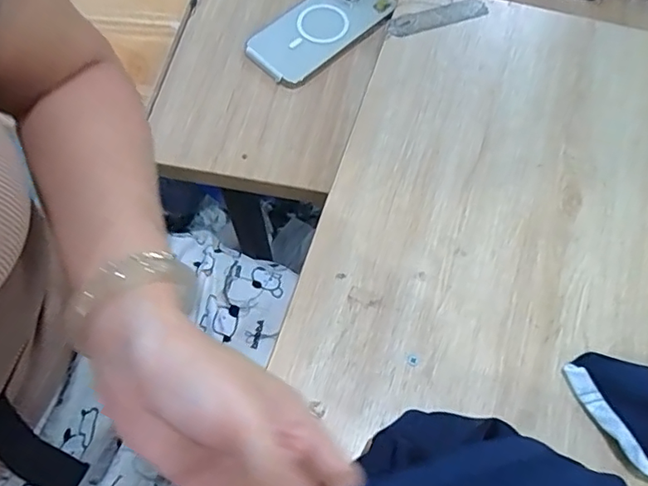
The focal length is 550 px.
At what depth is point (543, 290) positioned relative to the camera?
42.4cm

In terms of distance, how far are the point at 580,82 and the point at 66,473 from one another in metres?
0.51

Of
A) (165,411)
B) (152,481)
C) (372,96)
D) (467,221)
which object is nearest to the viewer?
(165,411)

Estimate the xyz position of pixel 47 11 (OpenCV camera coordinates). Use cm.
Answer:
(-16.2, -13.6, 32.4)

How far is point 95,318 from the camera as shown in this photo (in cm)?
27.0

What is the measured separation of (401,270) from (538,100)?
21.3 cm

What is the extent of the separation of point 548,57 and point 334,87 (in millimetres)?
203

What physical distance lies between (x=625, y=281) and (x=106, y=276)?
1.216ft

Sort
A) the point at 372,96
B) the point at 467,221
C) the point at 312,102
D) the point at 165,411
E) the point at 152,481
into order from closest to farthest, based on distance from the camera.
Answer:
the point at 165,411
the point at 152,481
the point at 467,221
the point at 372,96
the point at 312,102

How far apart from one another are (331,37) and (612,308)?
37.0cm

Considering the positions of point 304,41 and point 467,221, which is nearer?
point 467,221

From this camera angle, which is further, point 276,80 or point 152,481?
point 276,80

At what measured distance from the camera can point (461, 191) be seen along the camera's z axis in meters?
0.46

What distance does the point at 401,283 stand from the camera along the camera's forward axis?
0.42 meters

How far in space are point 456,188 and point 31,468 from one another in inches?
14.06

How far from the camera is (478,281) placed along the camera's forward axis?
0.43 metres

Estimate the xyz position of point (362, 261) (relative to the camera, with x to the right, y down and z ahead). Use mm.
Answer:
(30, 14, 429)

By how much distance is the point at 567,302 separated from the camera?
1.374 ft

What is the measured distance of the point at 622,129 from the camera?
0.48 meters

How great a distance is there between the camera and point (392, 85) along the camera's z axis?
0.51 meters

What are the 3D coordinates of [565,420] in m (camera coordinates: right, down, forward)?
(0.168, 0.124, 0.386)

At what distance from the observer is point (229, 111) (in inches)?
21.34
